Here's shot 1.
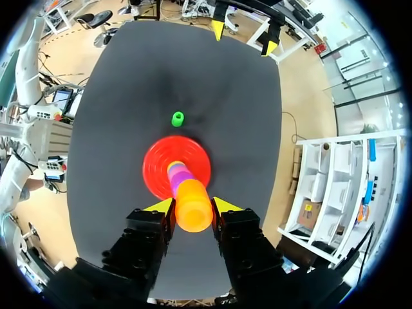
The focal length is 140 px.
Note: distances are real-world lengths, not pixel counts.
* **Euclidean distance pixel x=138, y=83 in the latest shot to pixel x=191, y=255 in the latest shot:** 556 mm
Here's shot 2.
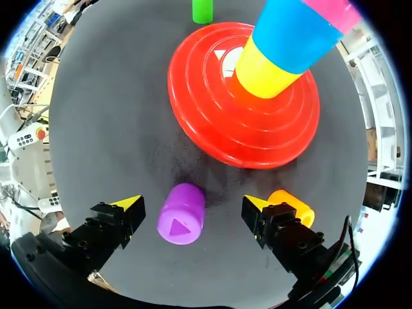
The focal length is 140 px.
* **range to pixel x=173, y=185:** 131 mm
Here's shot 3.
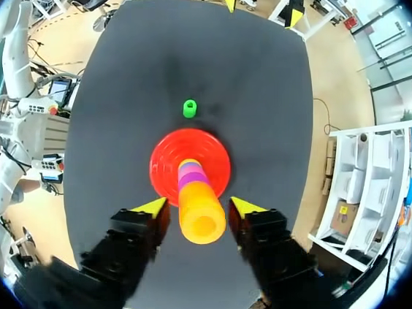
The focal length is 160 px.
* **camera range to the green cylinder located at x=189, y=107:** 278 mm
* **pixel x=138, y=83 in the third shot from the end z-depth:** 326 mm
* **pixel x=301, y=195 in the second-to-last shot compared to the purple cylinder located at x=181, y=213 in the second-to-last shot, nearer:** the purple cylinder located at x=181, y=213 in the second-to-last shot
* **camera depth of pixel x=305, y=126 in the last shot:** 366 mm
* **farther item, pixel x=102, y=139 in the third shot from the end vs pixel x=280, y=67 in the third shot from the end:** pixel x=280, y=67 in the third shot from the end
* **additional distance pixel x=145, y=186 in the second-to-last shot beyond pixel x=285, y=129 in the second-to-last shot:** 32 mm
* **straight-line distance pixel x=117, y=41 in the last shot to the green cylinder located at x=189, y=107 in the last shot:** 320 mm
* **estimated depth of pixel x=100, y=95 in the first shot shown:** 302 mm
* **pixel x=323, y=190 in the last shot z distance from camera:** 1159 mm
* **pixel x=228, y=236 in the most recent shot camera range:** 353 mm
